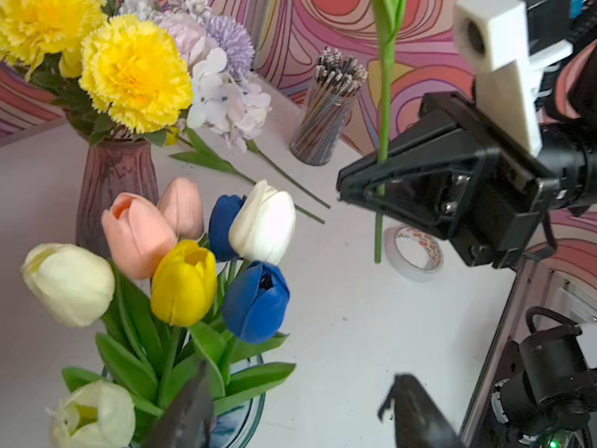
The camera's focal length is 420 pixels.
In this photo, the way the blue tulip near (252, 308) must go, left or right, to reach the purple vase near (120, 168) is left.
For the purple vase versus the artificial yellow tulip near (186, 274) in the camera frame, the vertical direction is up.
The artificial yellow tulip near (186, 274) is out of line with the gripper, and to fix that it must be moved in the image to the right.
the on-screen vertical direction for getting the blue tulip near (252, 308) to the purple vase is up
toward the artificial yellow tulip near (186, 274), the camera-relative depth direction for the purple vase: closer
